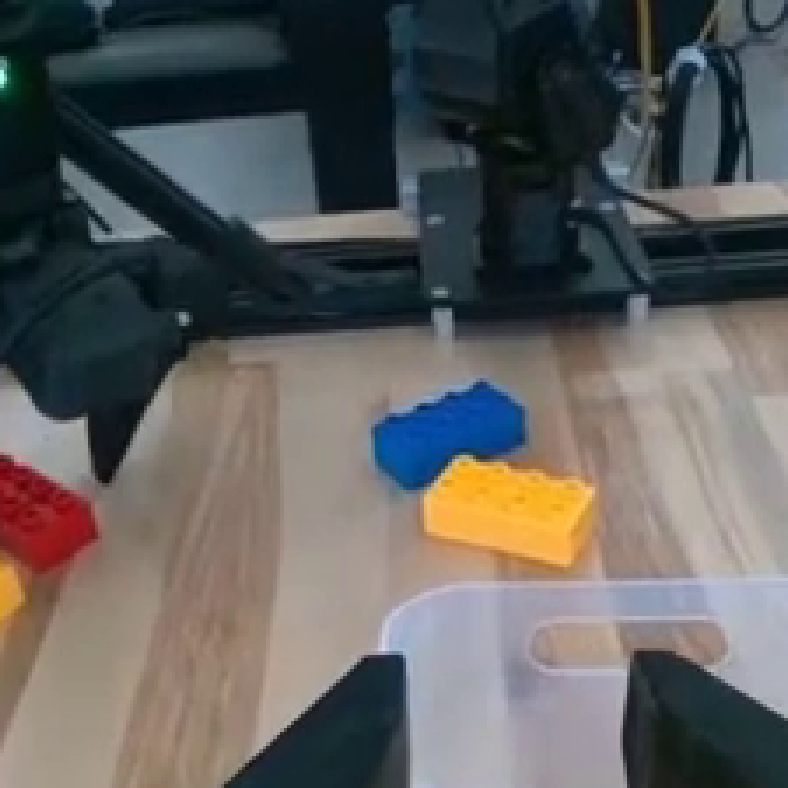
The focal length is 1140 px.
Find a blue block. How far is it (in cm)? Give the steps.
Pixel: (471, 422)
Edge pixels: (381, 462), (520, 405)
Size in pixels = sqrt((520 - 381)^2 + (462 - 405)^2) = 150 px
Actual size: about 7.1 cm
Depth = focal length * actual size / size in pixels = 1140 * 7.1 / 150 = 54.0 cm
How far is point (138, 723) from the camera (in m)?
0.402
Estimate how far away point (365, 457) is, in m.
0.535
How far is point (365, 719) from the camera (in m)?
0.088
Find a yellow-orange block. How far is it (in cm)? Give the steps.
Pixel: (509, 509)
Edge pixels: (430, 491), (590, 528)
Size in pixels = sqrt((590 - 430)^2 + (528 - 491)^2) = 164 px
Actual size: about 6.7 cm
Depth = focal length * actual size / size in pixels = 1140 * 6.7 / 164 = 46.6 cm
